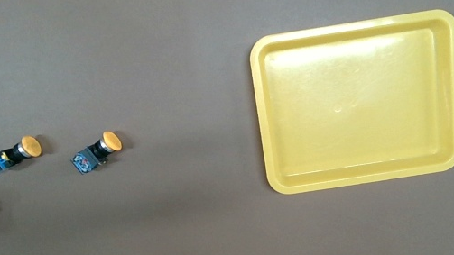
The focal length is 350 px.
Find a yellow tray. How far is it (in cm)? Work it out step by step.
Pixel: (360, 104)
Opposite edges: (350, 23), (374, 180)
Apparent size = √((374 − 350)² + (180 − 23)²) = 159 px
Actual size ≈ 26.1 cm
Depth = focal length × actual size / apparent size = 350 × 26.1 / 159 = 57.5 cm
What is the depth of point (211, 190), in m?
0.623
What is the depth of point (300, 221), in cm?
63.5
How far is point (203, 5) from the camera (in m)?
0.562
